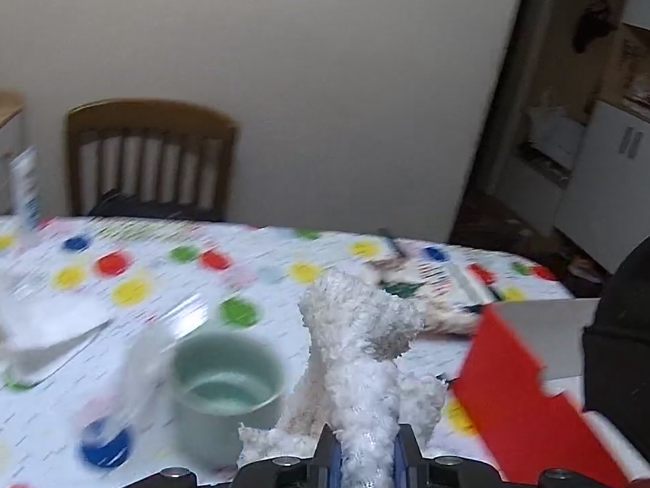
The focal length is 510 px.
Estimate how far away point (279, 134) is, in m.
1.264
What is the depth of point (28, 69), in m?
0.925
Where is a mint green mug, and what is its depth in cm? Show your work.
Location: (226, 376)
Endpoints: (215, 468), (233, 331)
Apparent size = √((233 − 215)² + (468 − 331)²) = 138 px
Physical size ≈ 10.4 cm
Depth = focal length × physical size / apparent size = 510 × 10.4 / 138 = 38.4 cm
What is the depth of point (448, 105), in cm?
135.6
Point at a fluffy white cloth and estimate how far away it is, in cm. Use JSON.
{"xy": [350, 388], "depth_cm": 14.5}
